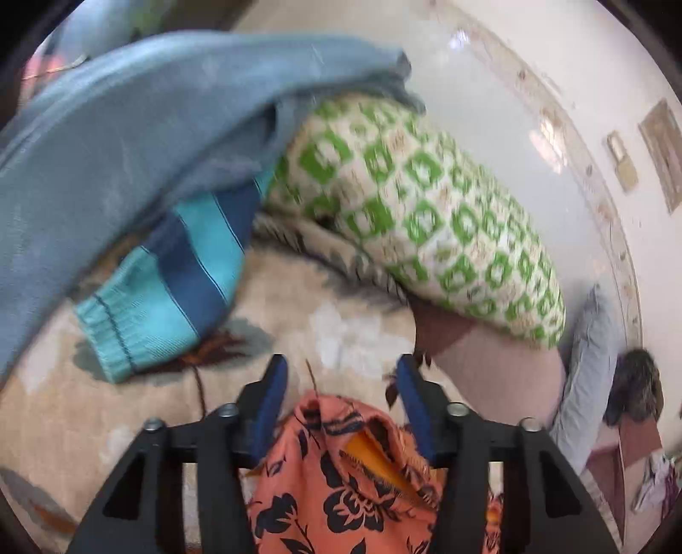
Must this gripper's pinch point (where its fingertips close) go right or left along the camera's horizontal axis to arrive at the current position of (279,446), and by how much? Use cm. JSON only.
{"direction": "left", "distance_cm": 3.8}

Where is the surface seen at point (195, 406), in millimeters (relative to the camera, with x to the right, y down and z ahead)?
(-98, 77, 144)

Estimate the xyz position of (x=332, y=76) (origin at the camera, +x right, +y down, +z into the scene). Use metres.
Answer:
(-0.007, -0.206, 0.185)

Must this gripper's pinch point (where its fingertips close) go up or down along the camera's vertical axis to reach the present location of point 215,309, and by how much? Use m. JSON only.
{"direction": "up", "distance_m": 0.022}

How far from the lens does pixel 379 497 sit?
13.9cm

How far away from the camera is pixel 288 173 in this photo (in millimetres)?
218

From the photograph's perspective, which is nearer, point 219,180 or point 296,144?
point 219,180

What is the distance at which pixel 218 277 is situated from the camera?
7.77 inches

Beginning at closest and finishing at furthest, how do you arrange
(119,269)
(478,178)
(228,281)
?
(119,269)
(228,281)
(478,178)

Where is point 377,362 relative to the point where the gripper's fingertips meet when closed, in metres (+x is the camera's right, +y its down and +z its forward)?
(0.043, 0.045, 0.156)

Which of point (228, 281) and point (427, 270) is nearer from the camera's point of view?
point (228, 281)

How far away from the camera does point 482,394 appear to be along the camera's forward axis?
17.29 inches

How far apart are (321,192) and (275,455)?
22.0 centimetres

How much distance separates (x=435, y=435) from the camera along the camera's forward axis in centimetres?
7.0

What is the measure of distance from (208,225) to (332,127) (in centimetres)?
14.3

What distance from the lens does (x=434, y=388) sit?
0.091m

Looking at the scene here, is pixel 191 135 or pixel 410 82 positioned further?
pixel 410 82

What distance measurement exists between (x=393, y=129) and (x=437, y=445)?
0.970 feet

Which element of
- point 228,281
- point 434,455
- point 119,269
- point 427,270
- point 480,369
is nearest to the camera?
point 434,455

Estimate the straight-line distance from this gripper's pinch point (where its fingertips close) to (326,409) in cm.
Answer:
5.1

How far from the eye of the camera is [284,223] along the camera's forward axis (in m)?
0.274

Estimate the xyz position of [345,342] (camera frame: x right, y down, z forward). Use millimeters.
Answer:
(6, 53, 277)

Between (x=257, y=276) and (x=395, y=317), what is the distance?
0.172 metres

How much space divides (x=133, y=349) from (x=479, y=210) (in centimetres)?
37.5

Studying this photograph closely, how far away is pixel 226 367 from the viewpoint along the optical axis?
175mm

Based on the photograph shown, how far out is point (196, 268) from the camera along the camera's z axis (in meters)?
0.187

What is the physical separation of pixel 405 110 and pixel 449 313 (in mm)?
317
